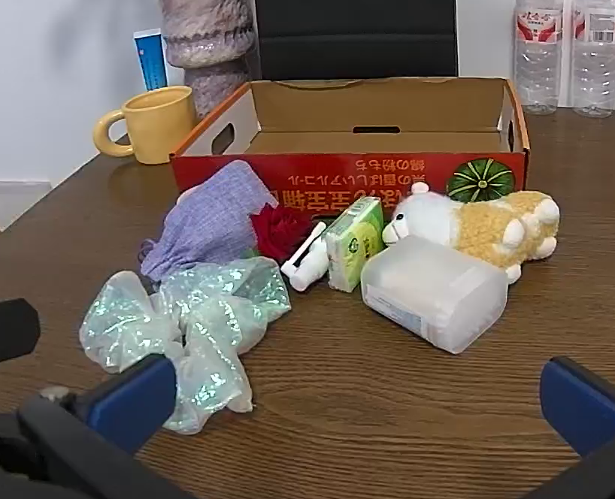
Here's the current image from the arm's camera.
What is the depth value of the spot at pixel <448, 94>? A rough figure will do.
Roughly 65cm from the viewpoint.

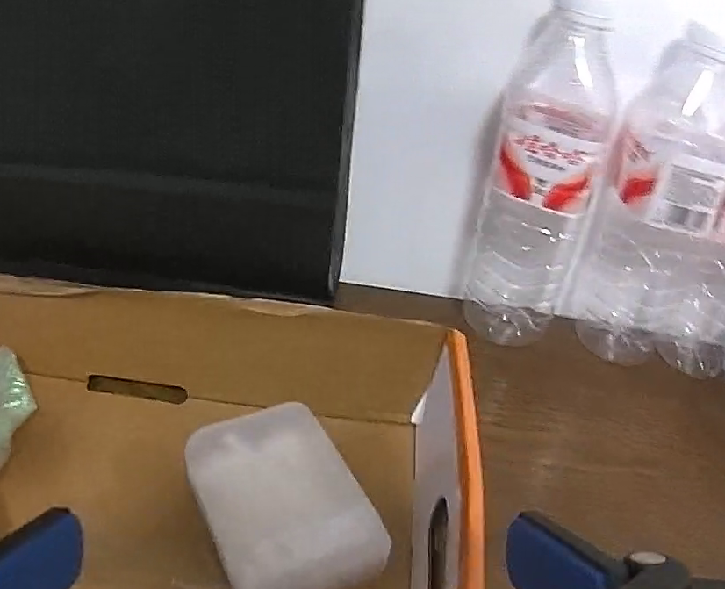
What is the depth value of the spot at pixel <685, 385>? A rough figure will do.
Roughly 41cm from the viewpoint.

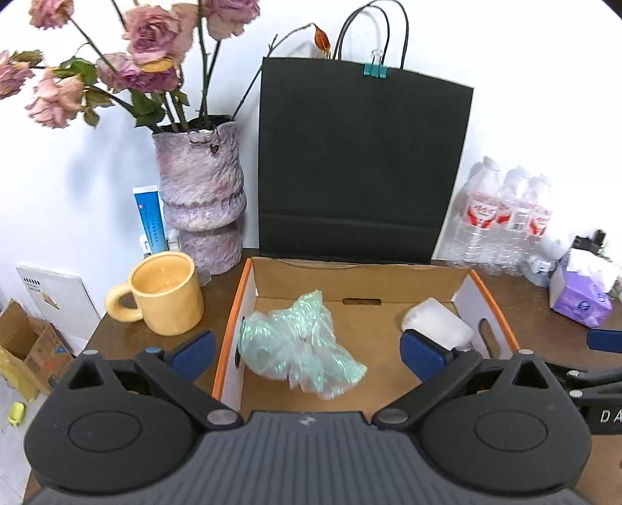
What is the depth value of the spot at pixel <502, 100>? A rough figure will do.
Roughly 35cm from the viewpoint.

